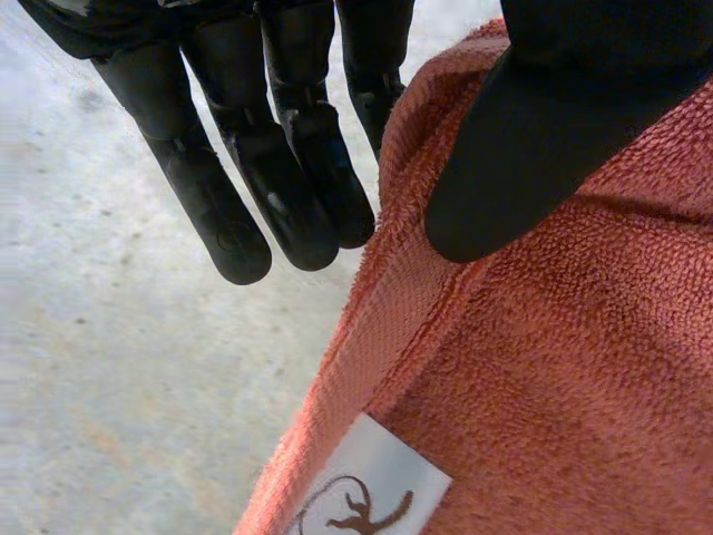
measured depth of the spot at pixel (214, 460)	56.6cm.
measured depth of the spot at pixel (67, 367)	58.1cm.
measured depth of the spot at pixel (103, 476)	54.5cm.
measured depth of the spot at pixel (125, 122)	72.5cm.
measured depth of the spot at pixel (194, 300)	63.5cm.
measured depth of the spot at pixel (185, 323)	62.2cm.
